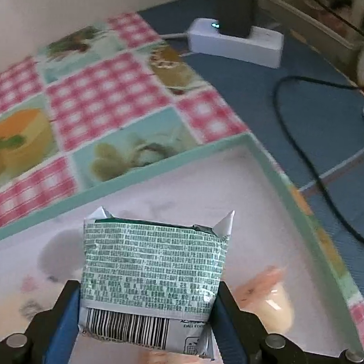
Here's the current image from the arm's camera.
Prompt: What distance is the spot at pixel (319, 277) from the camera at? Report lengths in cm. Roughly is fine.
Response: 18cm or so.

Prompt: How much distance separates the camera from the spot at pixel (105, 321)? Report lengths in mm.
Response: 99mm.

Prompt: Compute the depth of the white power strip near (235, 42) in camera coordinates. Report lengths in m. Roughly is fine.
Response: It's 0.31m away.

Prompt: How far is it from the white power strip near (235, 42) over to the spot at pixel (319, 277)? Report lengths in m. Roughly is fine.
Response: About 0.27m.

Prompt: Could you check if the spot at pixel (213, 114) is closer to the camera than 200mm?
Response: no

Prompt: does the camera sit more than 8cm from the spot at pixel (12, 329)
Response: yes

